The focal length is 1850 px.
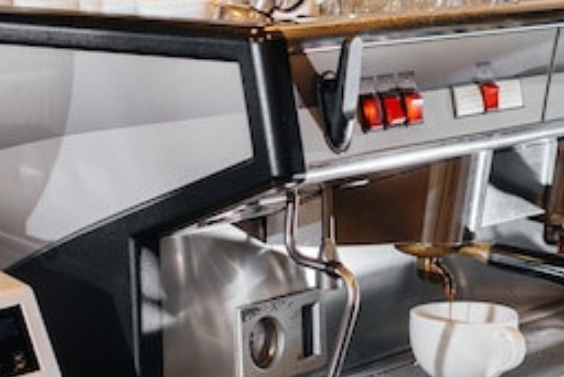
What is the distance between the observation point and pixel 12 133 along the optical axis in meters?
1.57

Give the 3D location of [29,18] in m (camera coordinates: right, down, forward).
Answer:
(-0.21, -0.14, 1.55)

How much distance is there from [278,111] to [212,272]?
0.23 m

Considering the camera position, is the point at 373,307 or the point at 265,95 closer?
the point at 265,95

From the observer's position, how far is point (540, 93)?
1664 millimetres

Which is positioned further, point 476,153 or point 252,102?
point 476,153

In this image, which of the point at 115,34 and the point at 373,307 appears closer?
the point at 115,34

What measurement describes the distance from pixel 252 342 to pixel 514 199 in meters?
0.36

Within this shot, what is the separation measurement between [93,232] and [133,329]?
0.09 meters

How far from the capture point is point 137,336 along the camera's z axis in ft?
4.87

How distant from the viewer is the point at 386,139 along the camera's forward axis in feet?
4.86

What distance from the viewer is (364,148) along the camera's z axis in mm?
1452

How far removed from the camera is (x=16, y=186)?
5.17ft

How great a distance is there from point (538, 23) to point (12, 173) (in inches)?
19.1

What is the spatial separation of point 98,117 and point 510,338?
1.35 ft

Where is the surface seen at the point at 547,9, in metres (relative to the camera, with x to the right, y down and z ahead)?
(0.24, -0.16, 1.69)

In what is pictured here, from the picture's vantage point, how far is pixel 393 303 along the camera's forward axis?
177 centimetres

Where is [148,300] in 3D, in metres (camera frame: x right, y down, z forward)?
(-0.11, 0.09, 1.49)

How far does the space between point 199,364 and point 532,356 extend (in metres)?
0.37

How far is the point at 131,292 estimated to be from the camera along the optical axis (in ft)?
4.87

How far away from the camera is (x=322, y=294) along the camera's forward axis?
1.66m
